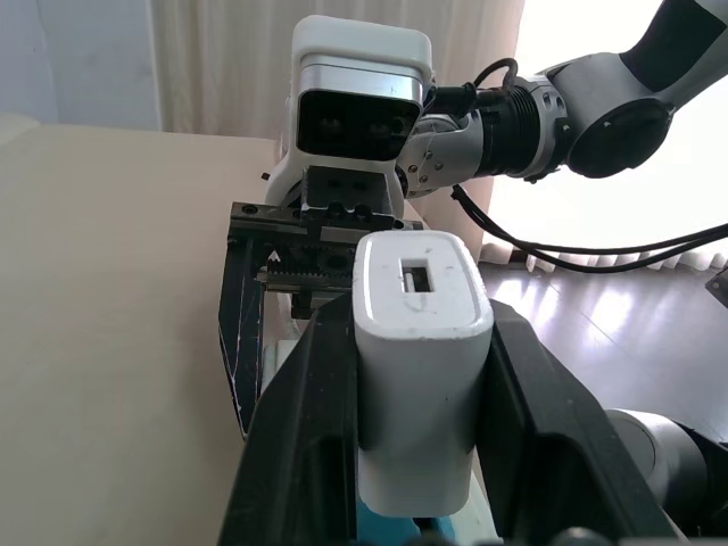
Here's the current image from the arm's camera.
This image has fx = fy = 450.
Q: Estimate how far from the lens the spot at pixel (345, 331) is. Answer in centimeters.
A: About 7.6 cm.
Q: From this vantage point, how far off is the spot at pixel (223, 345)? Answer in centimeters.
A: The camera is 14.4 cm from the spot at pixel (223, 345).
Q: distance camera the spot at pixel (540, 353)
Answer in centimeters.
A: Maybe 7.2 cm.
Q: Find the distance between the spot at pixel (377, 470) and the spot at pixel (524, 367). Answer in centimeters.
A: Somewhere around 3.3 cm.
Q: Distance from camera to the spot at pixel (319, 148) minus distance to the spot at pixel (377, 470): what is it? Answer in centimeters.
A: Around 7.9 cm, I think.
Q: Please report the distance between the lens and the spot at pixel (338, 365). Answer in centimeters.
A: Roughly 6.8 cm.
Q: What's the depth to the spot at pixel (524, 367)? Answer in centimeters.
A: It's about 6.8 cm away.
